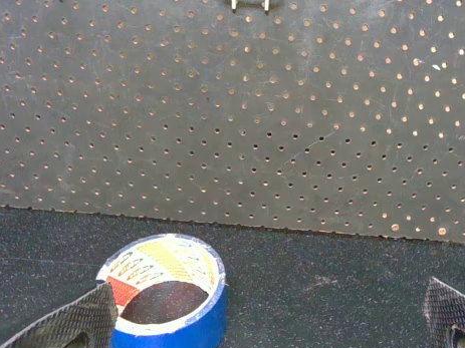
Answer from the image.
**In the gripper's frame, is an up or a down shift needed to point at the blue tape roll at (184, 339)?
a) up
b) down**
b)

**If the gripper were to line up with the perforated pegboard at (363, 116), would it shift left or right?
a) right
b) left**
a)

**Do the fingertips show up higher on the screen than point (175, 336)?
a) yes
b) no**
a)

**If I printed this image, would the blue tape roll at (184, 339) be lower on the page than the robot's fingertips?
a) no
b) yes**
b)

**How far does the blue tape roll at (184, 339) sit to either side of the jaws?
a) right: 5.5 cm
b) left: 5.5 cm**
b)

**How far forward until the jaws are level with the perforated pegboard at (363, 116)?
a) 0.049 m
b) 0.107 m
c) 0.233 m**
c)

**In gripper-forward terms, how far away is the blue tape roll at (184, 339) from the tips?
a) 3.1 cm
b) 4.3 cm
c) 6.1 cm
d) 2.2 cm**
c)

